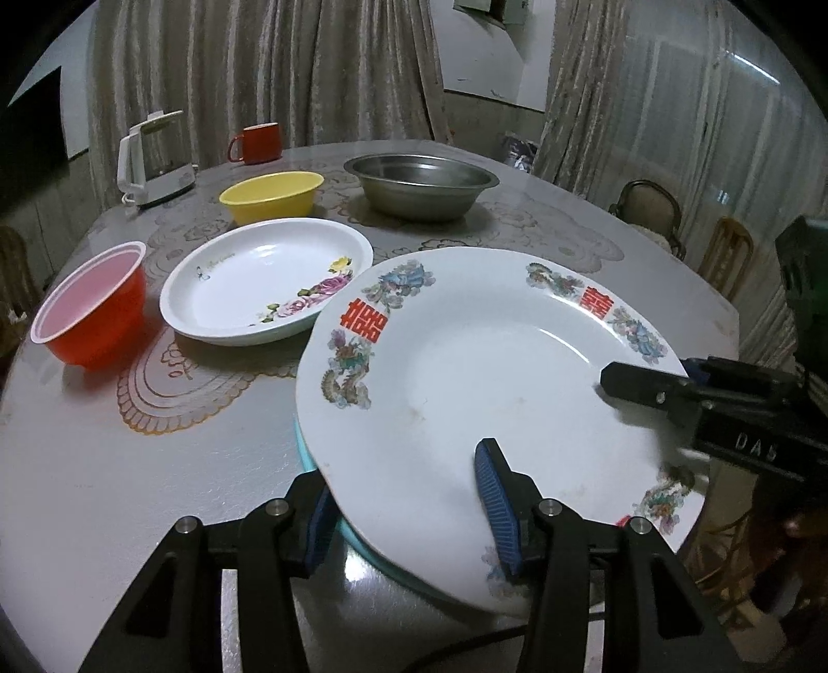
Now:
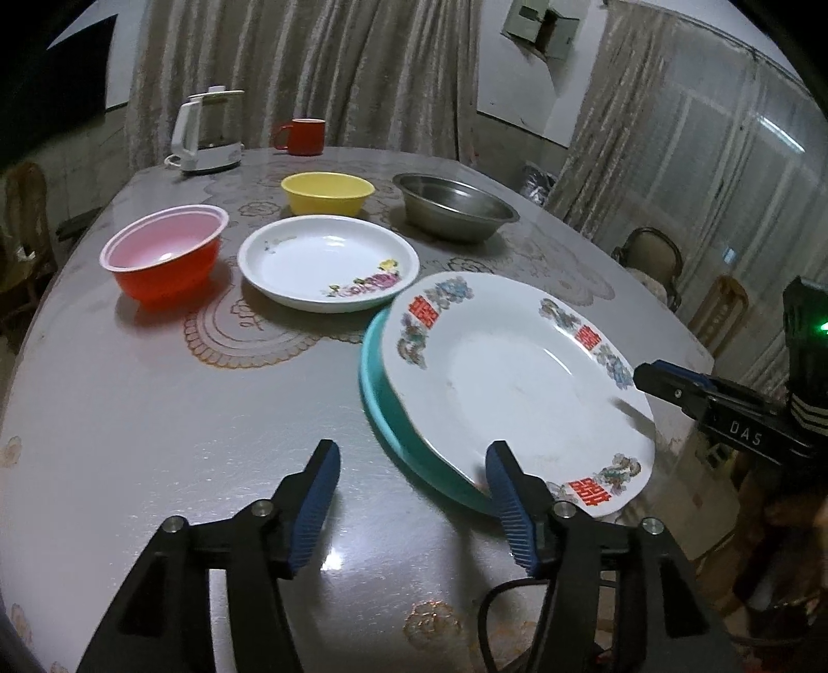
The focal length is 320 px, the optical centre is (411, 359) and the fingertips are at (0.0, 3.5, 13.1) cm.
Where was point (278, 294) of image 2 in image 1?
[197, 334]
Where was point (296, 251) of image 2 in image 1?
[230, 272]
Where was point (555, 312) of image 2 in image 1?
[548, 279]
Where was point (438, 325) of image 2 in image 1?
[387, 333]
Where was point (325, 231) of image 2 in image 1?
[266, 240]
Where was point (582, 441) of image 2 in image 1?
[615, 456]
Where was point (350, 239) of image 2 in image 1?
[291, 244]
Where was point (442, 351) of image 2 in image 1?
[397, 370]
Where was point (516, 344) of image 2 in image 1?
[505, 333]
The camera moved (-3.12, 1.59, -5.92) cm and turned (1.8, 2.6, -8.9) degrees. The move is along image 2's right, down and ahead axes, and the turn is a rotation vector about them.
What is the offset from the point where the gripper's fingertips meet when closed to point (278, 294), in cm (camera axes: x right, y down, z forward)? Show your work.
Same point in image 1: (197, 334)
Lens distortion: too large to triangulate
Depth ≈ 19.6 cm
Right of the camera ≈ -8.9 cm
Down from the camera ≈ -4.3 cm
From the fingertips = (right, down, depth) − fingertips = (-8.9, -4.3, 19.6) − (0.0, 3.5, 13.1) = (-8.9, -7.8, 6.5) cm
If I closed now, would that point be between the fingertips? no
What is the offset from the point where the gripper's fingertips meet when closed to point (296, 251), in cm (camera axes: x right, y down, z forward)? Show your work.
Same point in image 1: (230, 272)
Lens distortion: too large to triangulate
Depth ≈ 27.4 cm
Right of the camera ≈ -10.8 cm
Down from the camera ≈ -10.1 cm
From the fingertips = (right, down, depth) − fingertips = (-10.8, -10.1, 27.4) − (0.0, 3.5, 13.1) = (-10.8, -13.6, 14.3) cm
If I closed now, would that point be between the fingertips? no
